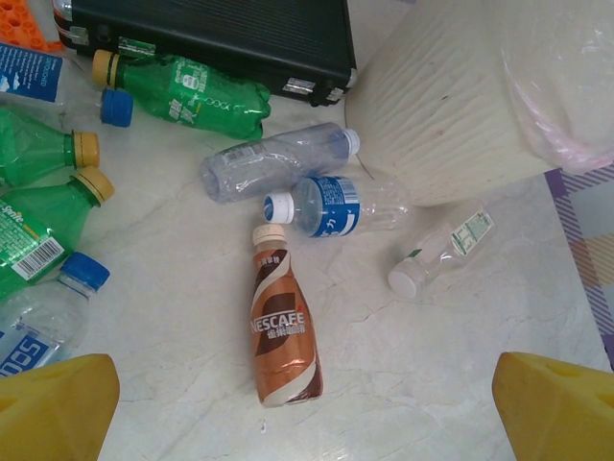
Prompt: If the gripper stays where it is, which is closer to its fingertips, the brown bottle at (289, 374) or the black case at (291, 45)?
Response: the brown bottle

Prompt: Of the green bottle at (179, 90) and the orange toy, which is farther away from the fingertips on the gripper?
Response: the orange toy

